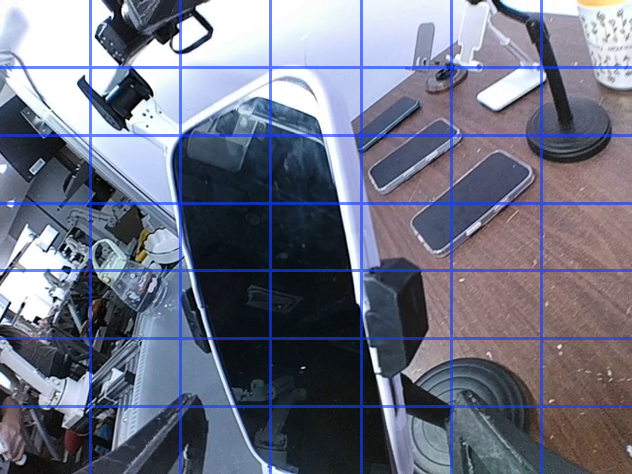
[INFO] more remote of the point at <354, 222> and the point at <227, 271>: point at <227, 271>
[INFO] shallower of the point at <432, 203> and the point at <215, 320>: point at <215, 320>
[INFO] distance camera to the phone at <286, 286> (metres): 0.104
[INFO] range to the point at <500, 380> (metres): 0.220
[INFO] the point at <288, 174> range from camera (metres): 0.093
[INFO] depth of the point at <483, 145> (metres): 0.402
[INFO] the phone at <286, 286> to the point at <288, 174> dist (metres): 0.035
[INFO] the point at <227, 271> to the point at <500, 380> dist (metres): 0.228
